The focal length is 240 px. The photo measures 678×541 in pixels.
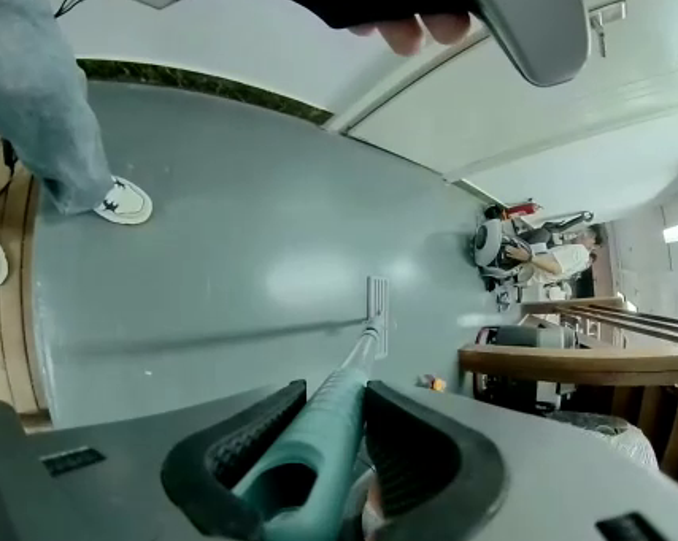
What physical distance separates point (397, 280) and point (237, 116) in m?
1.092

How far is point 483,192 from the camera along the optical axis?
2222 millimetres

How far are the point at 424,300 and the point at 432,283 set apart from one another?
0.156 meters

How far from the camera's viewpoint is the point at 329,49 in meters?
0.651

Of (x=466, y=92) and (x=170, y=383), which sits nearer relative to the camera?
(x=170, y=383)

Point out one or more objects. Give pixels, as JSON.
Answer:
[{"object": "mop handle", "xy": [297, 475]}]

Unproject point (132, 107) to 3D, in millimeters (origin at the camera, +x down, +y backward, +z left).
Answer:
(-567, -574, 719)

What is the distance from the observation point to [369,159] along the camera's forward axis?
1266mm

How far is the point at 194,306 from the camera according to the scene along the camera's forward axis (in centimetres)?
67.9

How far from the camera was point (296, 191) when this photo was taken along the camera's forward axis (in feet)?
3.130

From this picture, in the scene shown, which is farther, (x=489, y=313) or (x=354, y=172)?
(x=489, y=313)

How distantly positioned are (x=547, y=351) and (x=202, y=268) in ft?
6.362

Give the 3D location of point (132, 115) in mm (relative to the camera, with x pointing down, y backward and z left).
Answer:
(-532, -576, 709)

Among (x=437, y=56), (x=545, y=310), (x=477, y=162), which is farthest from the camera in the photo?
(x=545, y=310)

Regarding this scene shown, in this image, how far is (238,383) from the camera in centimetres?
73.5

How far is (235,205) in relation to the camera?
31.17 inches

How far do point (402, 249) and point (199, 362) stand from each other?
3.682ft

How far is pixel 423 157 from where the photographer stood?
149.2cm
